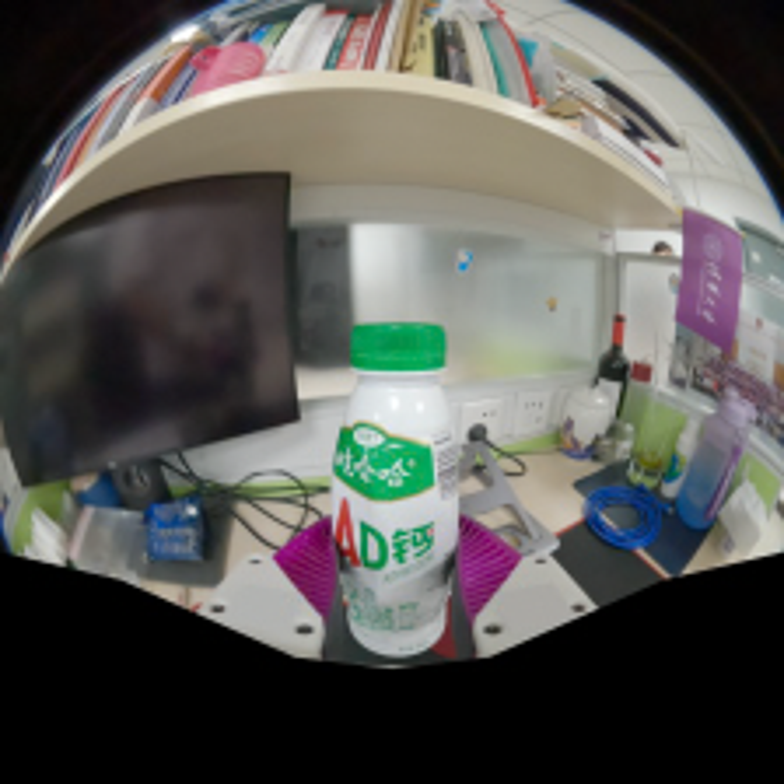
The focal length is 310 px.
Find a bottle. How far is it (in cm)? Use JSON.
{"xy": [397, 505], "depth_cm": 9.3}
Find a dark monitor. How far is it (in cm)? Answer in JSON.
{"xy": [152, 323], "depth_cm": 29.3}
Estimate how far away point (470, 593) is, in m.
0.078
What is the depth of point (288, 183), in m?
0.342
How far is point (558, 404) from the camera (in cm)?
62.8
